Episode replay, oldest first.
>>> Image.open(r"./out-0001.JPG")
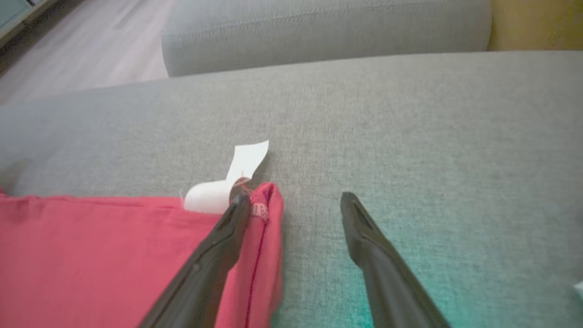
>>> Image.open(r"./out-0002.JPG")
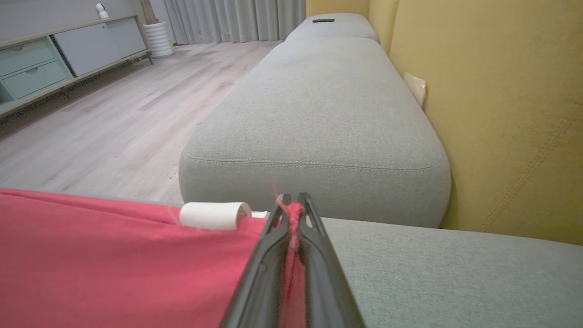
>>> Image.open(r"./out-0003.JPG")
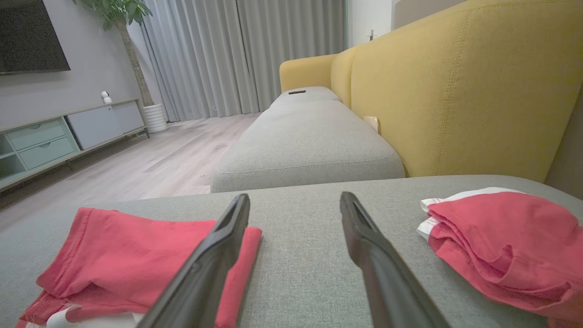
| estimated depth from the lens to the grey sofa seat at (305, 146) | 66.9cm |
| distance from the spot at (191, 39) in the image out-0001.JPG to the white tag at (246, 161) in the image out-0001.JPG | 34.5cm |
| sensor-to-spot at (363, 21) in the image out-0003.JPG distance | 214.9cm |
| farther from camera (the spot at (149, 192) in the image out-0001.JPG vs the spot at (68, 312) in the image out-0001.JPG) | the spot at (149, 192) in the image out-0001.JPG |
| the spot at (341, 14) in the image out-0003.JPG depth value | 305.8cm |
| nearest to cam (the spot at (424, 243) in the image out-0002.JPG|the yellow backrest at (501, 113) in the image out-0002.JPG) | the spot at (424, 243) in the image out-0002.JPG |
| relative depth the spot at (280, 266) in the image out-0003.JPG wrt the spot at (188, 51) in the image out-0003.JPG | -311.8cm |
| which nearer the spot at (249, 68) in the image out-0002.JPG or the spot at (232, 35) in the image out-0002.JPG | the spot at (249, 68) in the image out-0002.JPG |
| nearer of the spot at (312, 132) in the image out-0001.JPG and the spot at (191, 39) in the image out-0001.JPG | the spot at (312, 132) in the image out-0001.JPG |
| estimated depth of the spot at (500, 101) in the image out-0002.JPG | 32.5cm |
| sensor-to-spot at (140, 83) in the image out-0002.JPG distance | 198.8cm |
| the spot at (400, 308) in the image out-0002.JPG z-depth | 18.2cm |
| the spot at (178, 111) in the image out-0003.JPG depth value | 376.0cm |
